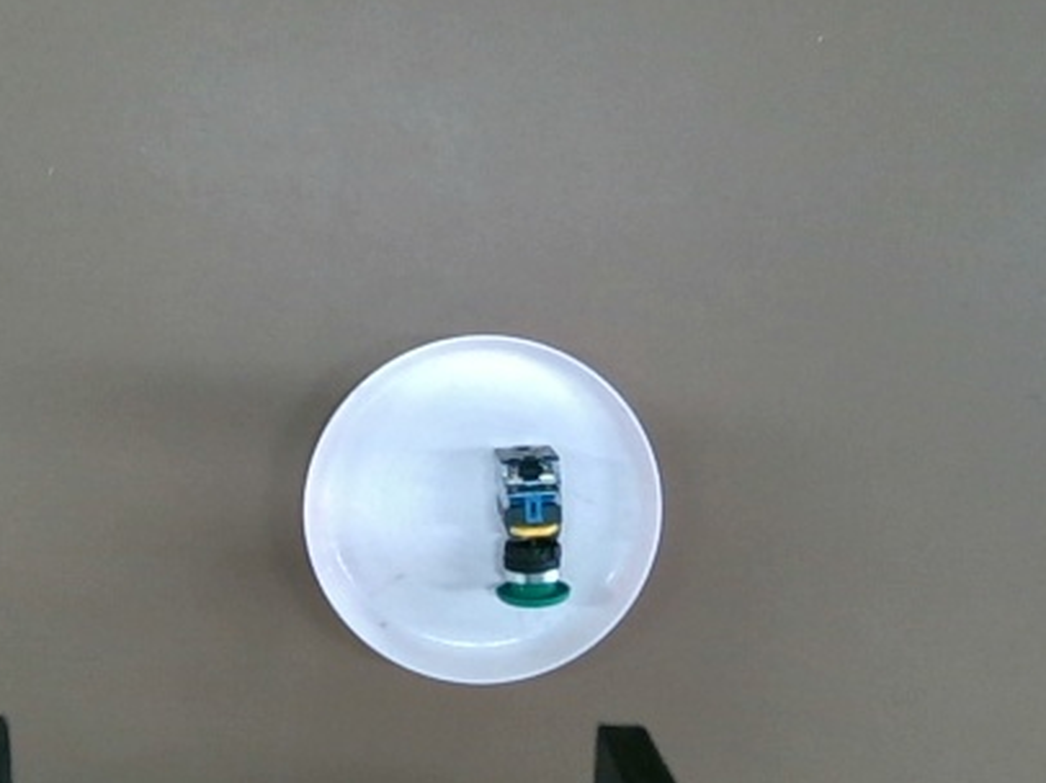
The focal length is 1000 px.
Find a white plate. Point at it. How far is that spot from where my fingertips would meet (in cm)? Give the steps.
Where the fingertips would meet: at (311, 748), depth ≈ 16.4 cm
White plate: at (403, 524), depth ≈ 53.3 cm
Ahead = object depth - fingertip depth = 53.3 - 16.4 = 36.9 cm
Right of the fingertips ≈ 2.5 cm
Down from the fingertips ≈ 1.4 cm
Total distance = √(ahead² + right² + down²) = √(36.9² + 2.5² + 1.4²) = 37.0 cm
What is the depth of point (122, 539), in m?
0.541
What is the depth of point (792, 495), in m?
0.534
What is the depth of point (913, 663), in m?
0.545
